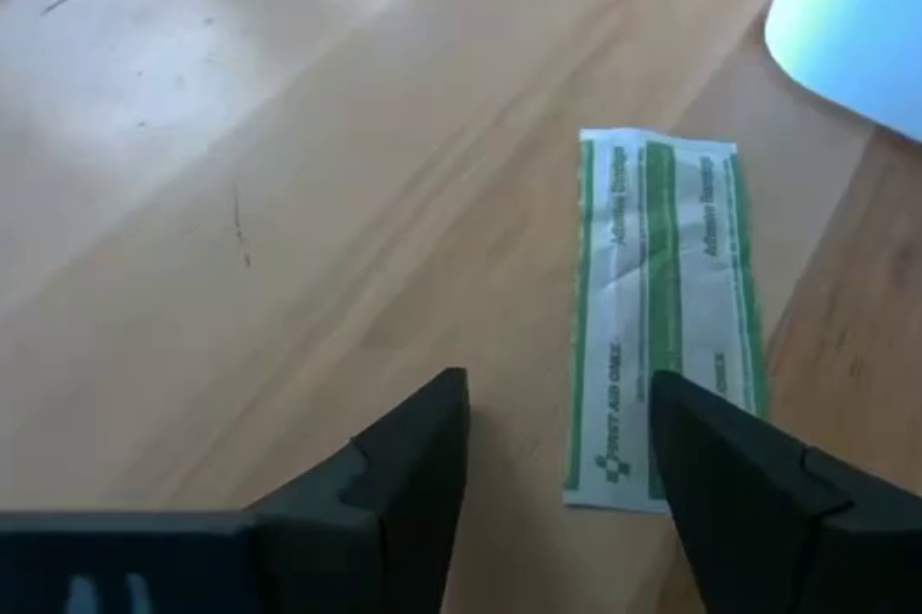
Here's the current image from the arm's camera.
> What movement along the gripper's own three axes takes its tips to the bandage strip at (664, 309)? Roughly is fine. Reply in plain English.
Relative to the jaws and in their own frame, the bandage strip at (664, 309) is 2 cm right, 1 cm up and 1 cm forward.
